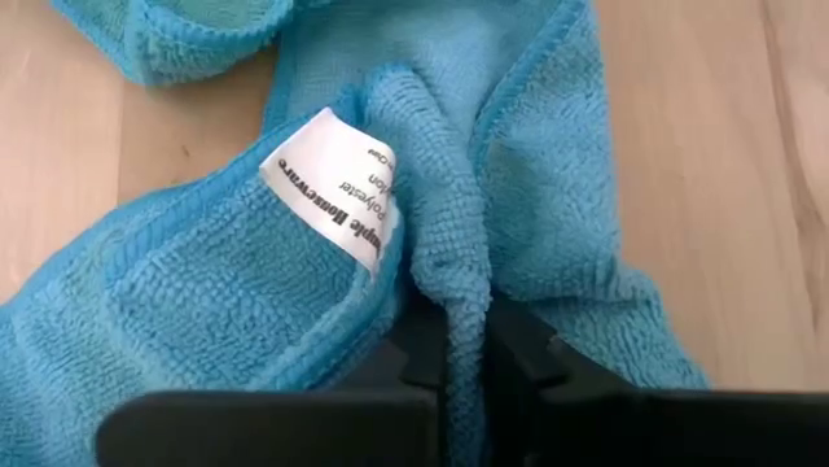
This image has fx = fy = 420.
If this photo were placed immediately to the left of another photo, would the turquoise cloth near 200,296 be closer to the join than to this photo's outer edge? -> no
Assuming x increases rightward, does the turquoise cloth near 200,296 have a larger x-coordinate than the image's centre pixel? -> no
